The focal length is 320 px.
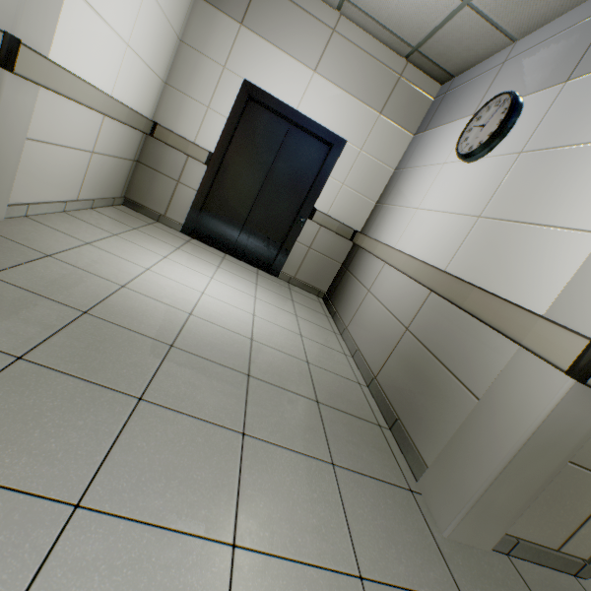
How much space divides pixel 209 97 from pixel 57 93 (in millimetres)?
2093

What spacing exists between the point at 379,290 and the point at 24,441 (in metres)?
2.90

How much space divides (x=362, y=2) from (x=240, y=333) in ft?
12.4

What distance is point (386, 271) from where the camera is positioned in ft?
10.9

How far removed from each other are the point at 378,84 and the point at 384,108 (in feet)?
0.98

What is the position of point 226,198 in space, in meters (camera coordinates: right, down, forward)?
(-0.97, -1.36, 4.39)

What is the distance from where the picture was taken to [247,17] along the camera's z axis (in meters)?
3.65

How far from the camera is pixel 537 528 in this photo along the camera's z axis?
1.65 m

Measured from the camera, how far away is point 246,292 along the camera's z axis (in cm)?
344

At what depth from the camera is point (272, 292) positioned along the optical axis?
3909mm

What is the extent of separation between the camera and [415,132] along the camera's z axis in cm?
423

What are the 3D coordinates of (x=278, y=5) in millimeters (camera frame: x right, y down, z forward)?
(-203, -3433, 3639)

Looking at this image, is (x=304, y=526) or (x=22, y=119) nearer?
(x=304, y=526)

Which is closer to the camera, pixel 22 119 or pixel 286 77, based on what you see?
pixel 22 119

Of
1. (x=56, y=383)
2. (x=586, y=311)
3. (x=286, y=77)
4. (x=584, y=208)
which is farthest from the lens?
(x=286, y=77)

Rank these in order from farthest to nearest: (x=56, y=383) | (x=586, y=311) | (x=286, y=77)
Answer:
(x=286, y=77)
(x=586, y=311)
(x=56, y=383)

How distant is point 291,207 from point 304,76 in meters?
1.62

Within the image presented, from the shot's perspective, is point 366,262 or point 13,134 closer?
point 13,134

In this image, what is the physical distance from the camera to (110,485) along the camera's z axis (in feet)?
3.43

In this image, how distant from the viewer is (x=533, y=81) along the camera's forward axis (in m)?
2.40

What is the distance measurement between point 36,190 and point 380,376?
3.17 meters

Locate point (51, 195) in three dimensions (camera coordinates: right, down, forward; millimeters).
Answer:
(-2111, -869, 2716)

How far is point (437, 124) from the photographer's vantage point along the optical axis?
3671mm
